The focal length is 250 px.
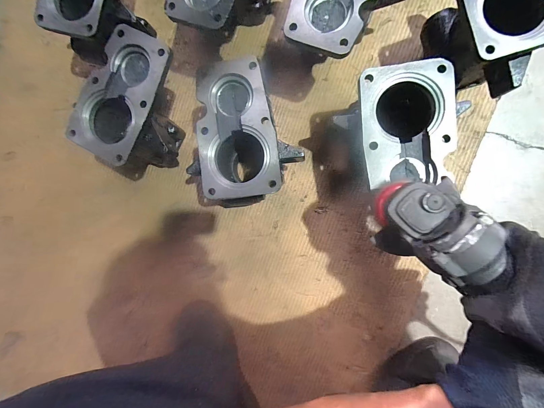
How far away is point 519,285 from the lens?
7.89 inches

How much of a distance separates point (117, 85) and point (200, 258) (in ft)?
1.045

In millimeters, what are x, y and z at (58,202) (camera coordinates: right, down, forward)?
(-652, -6, 770)

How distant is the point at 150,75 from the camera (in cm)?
36.5

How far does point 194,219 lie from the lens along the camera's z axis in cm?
48.8

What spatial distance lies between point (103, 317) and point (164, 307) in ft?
0.409

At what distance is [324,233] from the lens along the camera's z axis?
46.0cm

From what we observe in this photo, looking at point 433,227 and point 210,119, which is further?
point 210,119

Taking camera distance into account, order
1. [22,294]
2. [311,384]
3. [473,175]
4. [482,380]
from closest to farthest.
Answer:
[482,380], [473,175], [311,384], [22,294]

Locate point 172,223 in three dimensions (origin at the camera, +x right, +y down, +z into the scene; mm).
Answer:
(-195, 37, 493)

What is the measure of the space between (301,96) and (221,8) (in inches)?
7.27

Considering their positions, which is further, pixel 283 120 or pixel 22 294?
pixel 22 294

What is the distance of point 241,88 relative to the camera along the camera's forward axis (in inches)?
14.17

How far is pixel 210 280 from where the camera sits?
49.0 centimetres

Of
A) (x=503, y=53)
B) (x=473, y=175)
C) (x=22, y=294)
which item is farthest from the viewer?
(x=22, y=294)

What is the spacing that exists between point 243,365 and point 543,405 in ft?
1.359

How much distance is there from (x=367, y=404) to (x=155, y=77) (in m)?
0.469

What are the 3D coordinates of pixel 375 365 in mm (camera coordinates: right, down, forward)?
(187, 291, 455)

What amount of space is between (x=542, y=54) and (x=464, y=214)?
15.61 inches

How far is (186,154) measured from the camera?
494mm

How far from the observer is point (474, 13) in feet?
0.997

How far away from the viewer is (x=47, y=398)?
193mm
